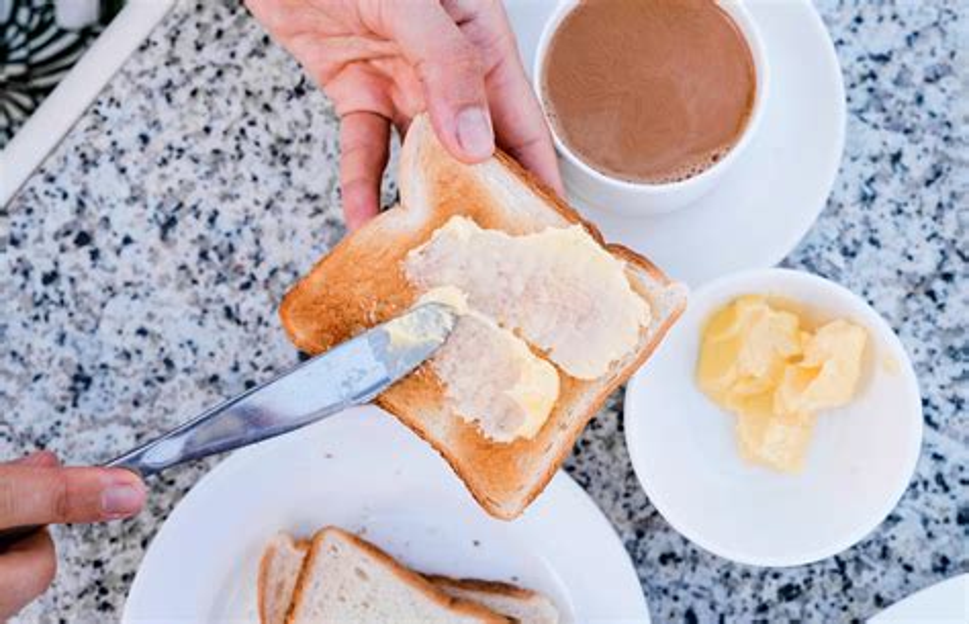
<question>Measure the width of the butter knife near x=303, y=393 from the image. (Unit: millimetres) Number only.</question>
<answer>18</answer>
<question>What's the depth to the slice of toast near x=391, y=293? (Unit: millimetres) Number only.</question>
<answer>715</answer>
<question>Would the small white bowl near x=759, y=494 go between two walls 200mm apart?</question>
<answer>yes</answer>
<question>Does the slice of toast near x=391, y=293 fit in 50mm of space side to side?</question>
<answer>no</answer>
<question>How distant is the slice of toast near x=391, y=293 from the small white bowl near x=759, y=494? (Unit: millimetres) Number only.</question>
<answer>175</answer>
